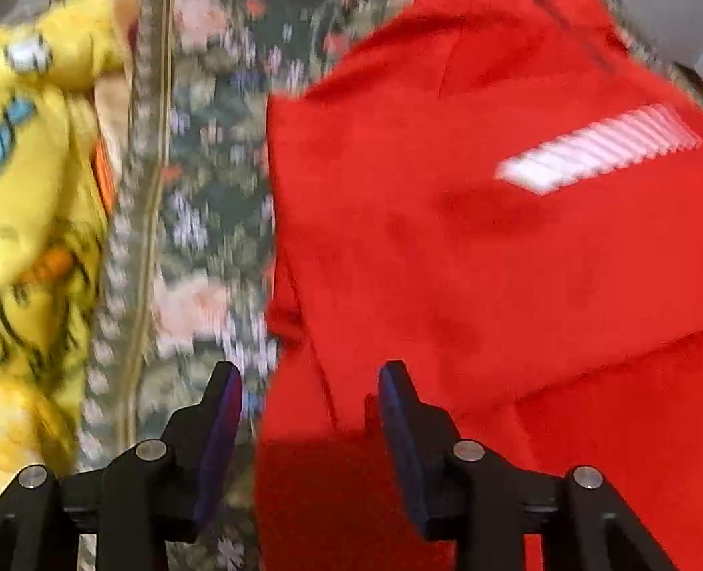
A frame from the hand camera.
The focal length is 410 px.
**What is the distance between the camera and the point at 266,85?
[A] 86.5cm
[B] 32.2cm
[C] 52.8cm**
[B] 32.2cm

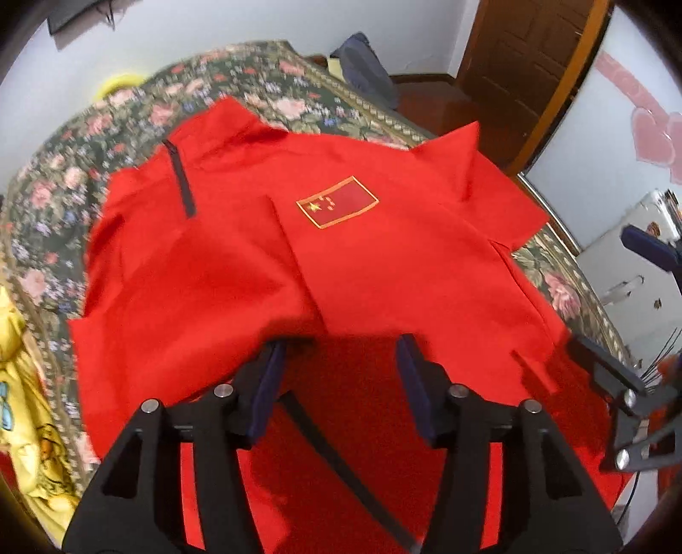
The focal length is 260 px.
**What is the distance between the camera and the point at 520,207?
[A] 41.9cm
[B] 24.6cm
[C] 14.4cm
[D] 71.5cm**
[B] 24.6cm

